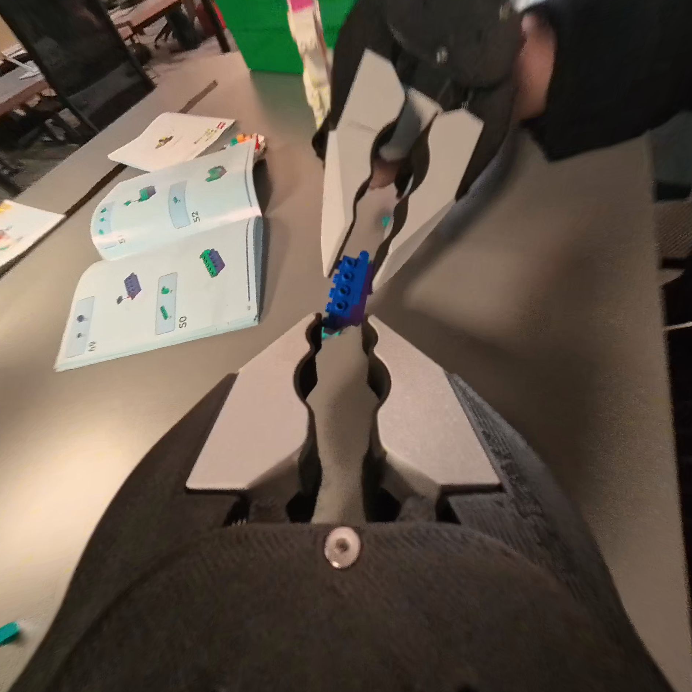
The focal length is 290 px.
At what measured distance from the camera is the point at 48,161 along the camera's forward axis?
2.887 meters

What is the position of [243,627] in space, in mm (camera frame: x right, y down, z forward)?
(-15, 40, 42)

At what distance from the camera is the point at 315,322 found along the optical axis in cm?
12.3

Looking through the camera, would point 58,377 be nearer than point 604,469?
No

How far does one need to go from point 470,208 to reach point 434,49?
4.41 inches

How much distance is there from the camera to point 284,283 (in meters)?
0.232

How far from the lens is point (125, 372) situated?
0.717 ft

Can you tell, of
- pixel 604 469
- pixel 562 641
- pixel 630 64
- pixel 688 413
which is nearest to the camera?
pixel 562 641

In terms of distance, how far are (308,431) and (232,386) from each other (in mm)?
31

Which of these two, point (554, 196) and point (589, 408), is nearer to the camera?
point (589, 408)

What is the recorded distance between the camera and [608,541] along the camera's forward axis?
119 millimetres

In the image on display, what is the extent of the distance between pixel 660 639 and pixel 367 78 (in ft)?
0.818

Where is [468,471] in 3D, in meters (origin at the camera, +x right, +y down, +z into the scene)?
(0.028, 0.028, 0.066)

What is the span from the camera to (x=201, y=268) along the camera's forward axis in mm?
243

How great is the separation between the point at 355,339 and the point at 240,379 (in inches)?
4.26

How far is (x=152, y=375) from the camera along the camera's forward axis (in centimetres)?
21.1

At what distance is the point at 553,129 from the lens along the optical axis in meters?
0.220

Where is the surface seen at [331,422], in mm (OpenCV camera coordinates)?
(-9, 43, 167)

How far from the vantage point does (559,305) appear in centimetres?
17.4

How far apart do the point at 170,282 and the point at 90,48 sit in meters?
2.116

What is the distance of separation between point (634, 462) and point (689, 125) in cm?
65.9

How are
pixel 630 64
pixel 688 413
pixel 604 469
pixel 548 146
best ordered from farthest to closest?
pixel 548 146, pixel 630 64, pixel 688 413, pixel 604 469

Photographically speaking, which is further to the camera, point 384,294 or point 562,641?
point 384,294
